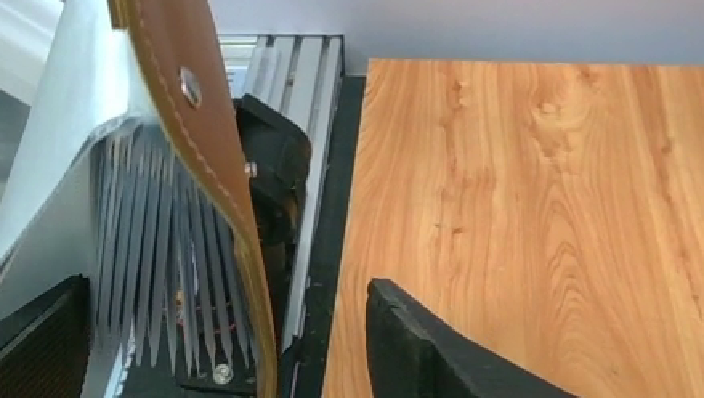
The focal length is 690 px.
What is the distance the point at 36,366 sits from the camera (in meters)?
0.10

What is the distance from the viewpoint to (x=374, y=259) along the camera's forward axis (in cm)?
54.1

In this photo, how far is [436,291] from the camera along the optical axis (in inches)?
20.50

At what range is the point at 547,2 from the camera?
68.0 cm

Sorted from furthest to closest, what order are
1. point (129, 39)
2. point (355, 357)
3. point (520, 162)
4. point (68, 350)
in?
point (520, 162) → point (355, 357) → point (68, 350) → point (129, 39)

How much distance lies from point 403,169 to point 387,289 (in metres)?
0.47

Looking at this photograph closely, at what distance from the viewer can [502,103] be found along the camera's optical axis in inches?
25.83

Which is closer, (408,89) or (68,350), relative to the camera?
(68,350)

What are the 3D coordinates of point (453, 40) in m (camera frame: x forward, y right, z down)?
(0.720, 0.099, -0.160)

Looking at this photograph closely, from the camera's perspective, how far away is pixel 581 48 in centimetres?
71.2

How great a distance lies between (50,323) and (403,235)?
45.2 cm

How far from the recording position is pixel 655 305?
1.678 ft

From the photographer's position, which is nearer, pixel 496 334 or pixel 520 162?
pixel 496 334

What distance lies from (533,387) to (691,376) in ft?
1.44

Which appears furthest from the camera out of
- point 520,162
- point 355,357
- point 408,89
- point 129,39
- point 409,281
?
point 408,89

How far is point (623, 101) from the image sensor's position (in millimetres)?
653

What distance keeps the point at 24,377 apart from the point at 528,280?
1.523ft

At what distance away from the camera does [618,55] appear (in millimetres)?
713

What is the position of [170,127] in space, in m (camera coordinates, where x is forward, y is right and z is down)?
(0.096, -0.026, -0.010)

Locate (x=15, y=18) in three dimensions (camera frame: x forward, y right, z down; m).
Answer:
(0.355, -0.184, -0.099)

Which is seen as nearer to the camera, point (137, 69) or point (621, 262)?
point (137, 69)

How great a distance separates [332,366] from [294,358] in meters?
0.03

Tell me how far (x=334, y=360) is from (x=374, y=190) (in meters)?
0.16
